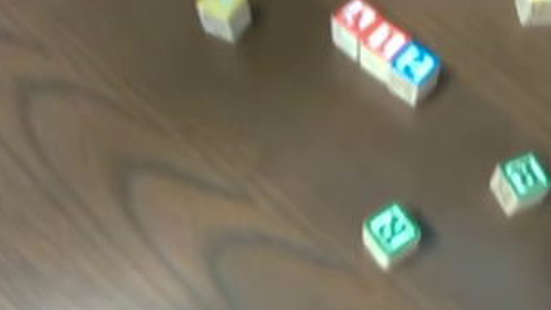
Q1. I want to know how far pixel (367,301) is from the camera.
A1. About 16 inches

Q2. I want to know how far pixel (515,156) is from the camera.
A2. About 17 inches

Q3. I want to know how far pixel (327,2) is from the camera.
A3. About 21 inches

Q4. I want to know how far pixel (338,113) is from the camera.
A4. About 18 inches

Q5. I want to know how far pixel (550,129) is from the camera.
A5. About 17 inches

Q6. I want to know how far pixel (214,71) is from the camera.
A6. About 20 inches

